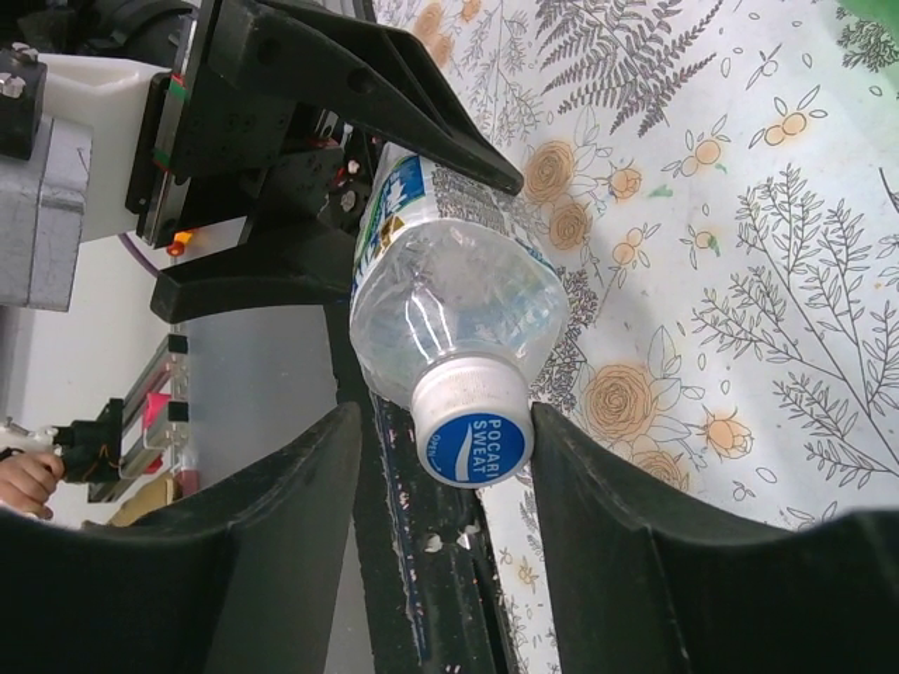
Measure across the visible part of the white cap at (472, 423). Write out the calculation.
Actual size: about 3.4 cm
Endpoints: (463, 356), (481, 486)
Apparent size = sqrt((481 - 463)^2 + (486 - 356)^2) = 131 px
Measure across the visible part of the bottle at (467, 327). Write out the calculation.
Actual size: about 6.6 cm
Endpoints: (353, 296), (551, 350)
Apparent size = sqrt((551 - 353)^2 + (350 - 296)^2) = 205 px
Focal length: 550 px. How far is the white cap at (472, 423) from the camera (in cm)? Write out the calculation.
Distance from the camera = focal length * actual size / apparent size = 550 * 3.4 / 131 = 14.3 cm
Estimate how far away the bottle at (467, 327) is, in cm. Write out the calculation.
Distance from the camera = focal length * actual size / apparent size = 550 * 6.6 / 205 = 17.7 cm
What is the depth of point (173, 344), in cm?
82.5
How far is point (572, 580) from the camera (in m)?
0.094
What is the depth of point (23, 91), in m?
0.131
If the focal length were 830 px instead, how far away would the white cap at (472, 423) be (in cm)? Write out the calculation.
Distance from the camera = focal length * actual size / apparent size = 830 * 3.4 / 131 = 21.5 cm
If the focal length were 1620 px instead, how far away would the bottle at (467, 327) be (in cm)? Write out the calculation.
Distance from the camera = focal length * actual size / apparent size = 1620 * 6.6 / 205 = 52.2 cm
